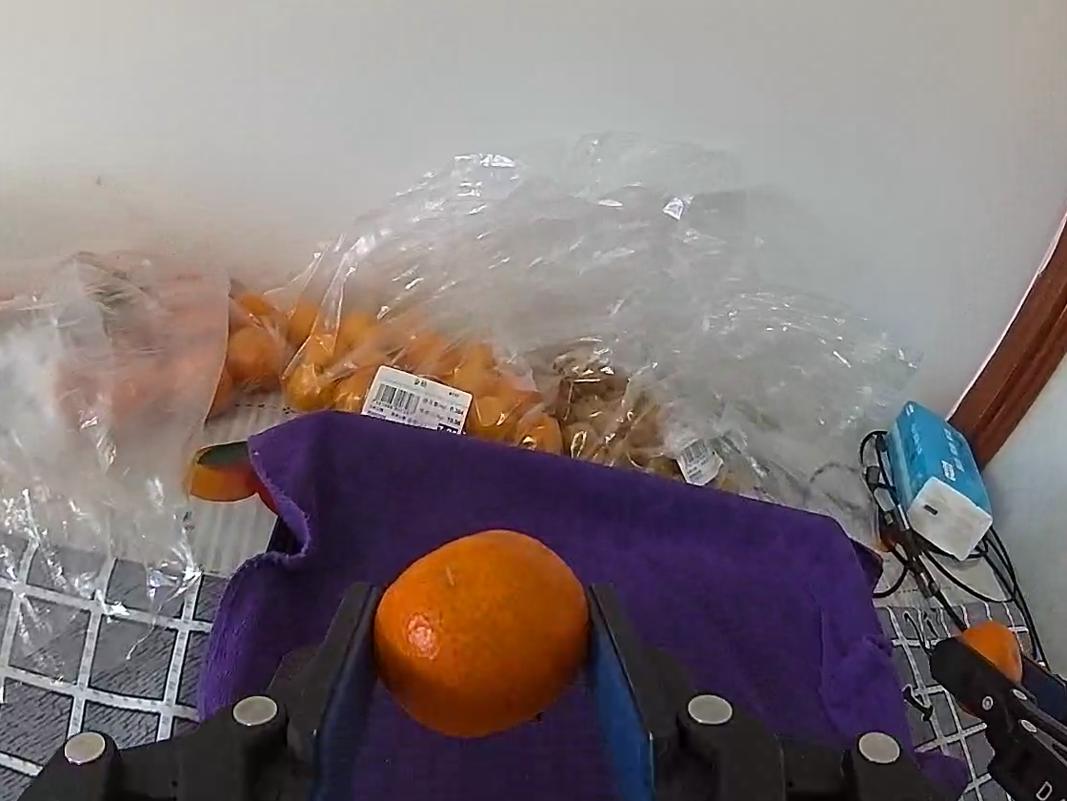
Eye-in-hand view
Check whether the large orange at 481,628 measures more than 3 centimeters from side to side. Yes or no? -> Yes.
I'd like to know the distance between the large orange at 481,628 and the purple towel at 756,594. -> 27.6 centimeters.
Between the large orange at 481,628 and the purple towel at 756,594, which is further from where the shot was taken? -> The purple towel.
